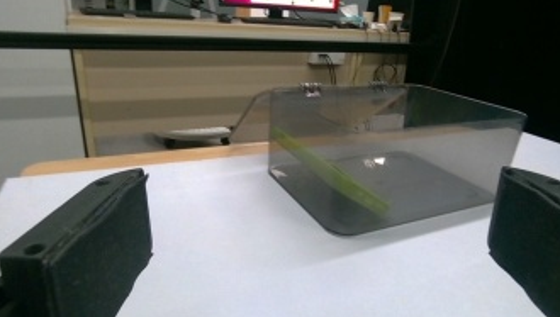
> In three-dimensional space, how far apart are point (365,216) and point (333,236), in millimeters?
I'd say 33 mm.
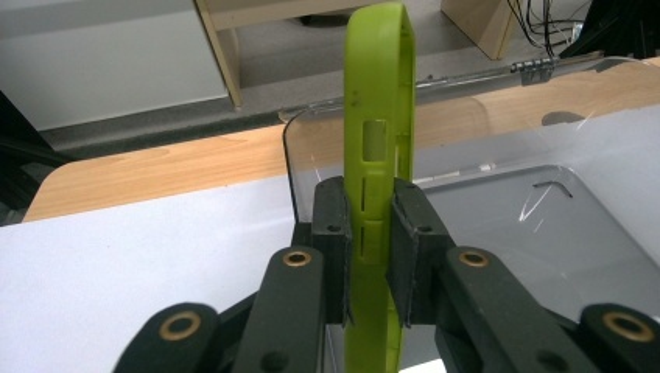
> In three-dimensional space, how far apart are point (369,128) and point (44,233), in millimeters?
I'd say 322 mm.
